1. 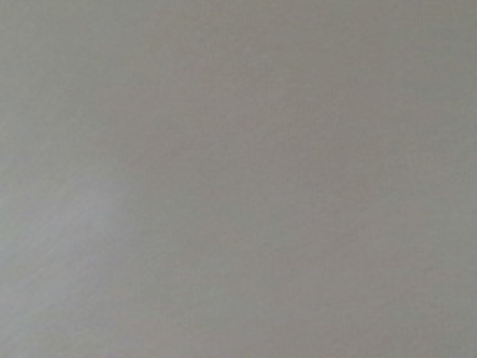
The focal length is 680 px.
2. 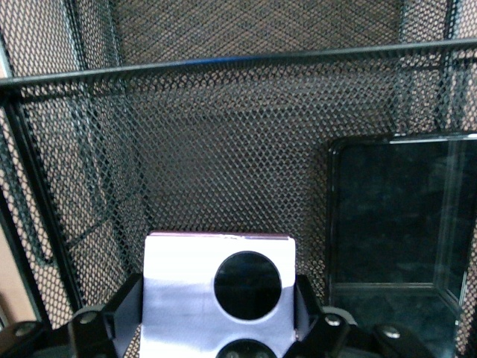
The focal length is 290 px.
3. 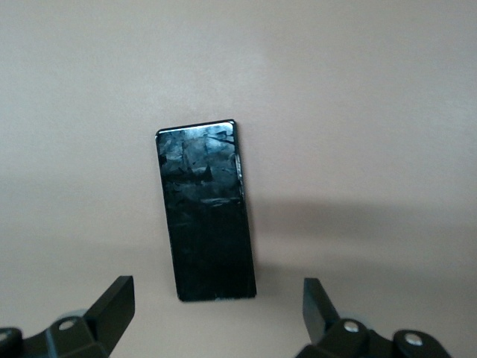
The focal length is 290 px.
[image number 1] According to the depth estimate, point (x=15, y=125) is 20.6cm from the camera.
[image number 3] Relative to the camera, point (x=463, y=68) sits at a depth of 23.7cm.
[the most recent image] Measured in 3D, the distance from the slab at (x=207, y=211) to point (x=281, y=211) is 6.6cm.
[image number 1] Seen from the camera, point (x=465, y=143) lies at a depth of 21.8cm.
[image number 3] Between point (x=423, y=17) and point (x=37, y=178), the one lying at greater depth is point (x=37, y=178).
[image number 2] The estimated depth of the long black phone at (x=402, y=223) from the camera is 14.6cm.
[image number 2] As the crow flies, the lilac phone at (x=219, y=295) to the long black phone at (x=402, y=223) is 9.9cm.
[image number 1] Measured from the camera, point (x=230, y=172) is 20.9cm away.
